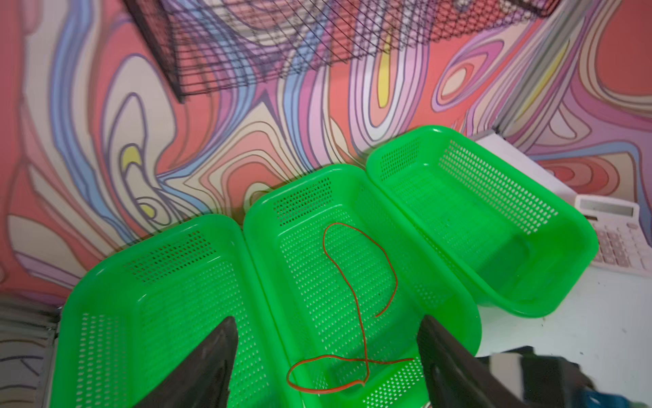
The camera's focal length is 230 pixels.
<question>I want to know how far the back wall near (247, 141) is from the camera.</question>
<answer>39.8 cm</answer>
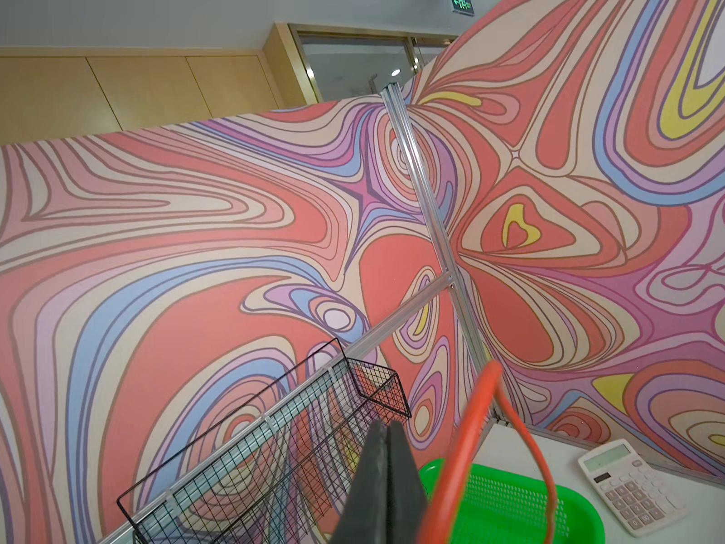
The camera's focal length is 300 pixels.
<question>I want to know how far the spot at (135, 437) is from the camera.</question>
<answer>46.9 cm</answer>
